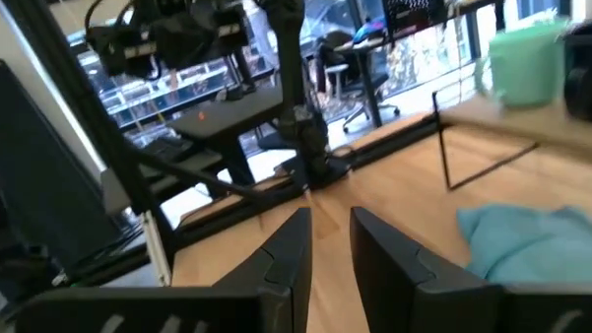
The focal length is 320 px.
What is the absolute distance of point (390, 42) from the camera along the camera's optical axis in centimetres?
237.8

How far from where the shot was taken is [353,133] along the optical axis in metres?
3.515

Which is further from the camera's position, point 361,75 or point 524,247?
point 361,75

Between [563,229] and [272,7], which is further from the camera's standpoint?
[272,7]

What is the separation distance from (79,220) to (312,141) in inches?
124.78

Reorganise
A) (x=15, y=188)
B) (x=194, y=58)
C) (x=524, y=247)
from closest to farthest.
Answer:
(x=524, y=247), (x=194, y=58), (x=15, y=188)

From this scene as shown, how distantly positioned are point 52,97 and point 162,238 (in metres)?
3.220

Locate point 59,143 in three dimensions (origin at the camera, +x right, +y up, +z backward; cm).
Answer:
(-227.0, 22.3, -309.8)

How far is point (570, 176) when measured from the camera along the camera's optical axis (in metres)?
0.476

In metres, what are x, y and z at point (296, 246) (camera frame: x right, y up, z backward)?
(0.000, -0.019, -0.074)

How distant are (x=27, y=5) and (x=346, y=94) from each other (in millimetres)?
3332

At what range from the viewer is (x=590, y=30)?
32.8 cm

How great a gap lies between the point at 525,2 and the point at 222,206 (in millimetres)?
4078

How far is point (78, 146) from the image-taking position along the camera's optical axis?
10.537 feet

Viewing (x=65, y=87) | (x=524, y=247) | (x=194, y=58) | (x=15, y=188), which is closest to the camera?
(x=524, y=247)

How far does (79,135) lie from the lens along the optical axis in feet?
10.474

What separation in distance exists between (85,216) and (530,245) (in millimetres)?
3613

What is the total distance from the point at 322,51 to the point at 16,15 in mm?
3305

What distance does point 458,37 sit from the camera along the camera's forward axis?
4088 millimetres

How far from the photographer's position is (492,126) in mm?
402

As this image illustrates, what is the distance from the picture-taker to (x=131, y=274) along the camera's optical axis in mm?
681

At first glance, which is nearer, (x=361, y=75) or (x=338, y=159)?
(x=338, y=159)

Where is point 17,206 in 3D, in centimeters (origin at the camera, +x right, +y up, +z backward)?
(-225.7, -32.3, -261.8)
